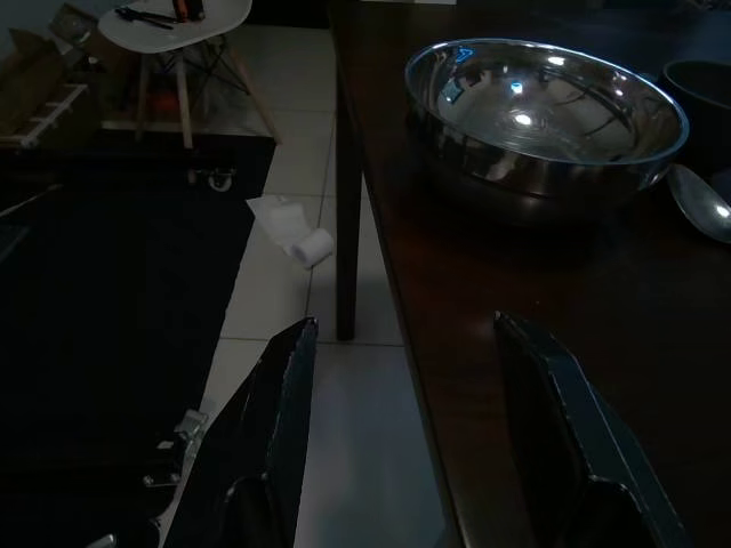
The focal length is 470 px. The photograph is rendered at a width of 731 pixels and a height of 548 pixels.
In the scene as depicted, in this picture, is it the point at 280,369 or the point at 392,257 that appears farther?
the point at 392,257

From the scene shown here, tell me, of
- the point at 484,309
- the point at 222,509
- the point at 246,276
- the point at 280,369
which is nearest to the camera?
the point at 222,509

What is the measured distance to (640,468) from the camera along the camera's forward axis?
66 millimetres

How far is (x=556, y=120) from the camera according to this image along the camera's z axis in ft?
1.097

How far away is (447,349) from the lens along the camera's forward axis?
23.1cm

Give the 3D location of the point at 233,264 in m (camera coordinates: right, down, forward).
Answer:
(-0.337, -0.026, 1.167)

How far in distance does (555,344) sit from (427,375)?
0.446 feet

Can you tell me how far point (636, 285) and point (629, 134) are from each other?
0.345ft

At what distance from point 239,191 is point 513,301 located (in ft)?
4.085

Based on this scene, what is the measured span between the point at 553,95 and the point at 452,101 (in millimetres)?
72

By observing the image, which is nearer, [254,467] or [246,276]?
[254,467]

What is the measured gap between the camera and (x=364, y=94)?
42.1cm

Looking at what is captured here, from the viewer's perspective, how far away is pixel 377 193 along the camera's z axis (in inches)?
12.60

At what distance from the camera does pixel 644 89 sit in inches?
11.92

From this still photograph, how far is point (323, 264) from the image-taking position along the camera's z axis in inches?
46.98

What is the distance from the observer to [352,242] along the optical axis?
33.90 inches

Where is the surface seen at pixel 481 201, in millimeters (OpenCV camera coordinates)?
(66, -43, 277)

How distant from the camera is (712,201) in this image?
12.05 inches

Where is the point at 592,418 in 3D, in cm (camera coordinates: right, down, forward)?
(3.4, 2.2, 7.1)

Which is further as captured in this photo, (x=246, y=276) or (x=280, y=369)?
(x=246, y=276)

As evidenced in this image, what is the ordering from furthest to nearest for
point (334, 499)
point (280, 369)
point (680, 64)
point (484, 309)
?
point (334, 499)
point (680, 64)
point (484, 309)
point (280, 369)

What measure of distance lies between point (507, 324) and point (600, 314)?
17.8 cm

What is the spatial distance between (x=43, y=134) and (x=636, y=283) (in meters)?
1.524
